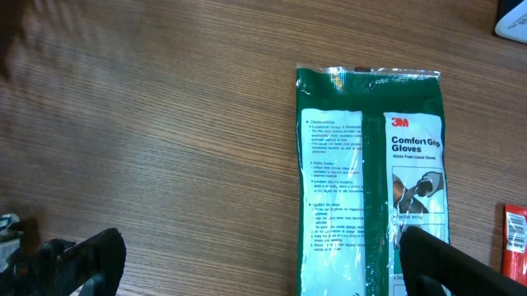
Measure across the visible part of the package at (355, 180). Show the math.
Real size: about 12.7 cm
Edges: (300, 180), (445, 180)
Apparent size = 445 - 300 = 145 px
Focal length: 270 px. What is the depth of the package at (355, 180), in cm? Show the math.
Distance = focal length * real size / apparent size = 270 * 12.7 / 145 = 23.6 cm
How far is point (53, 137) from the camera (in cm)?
22.7
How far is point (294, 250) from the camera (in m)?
0.227
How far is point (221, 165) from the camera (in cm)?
23.2
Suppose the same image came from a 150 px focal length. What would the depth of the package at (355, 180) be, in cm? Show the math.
Distance = focal length * real size / apparent size = 150 * 12.7 / 145 = 13.1 cm
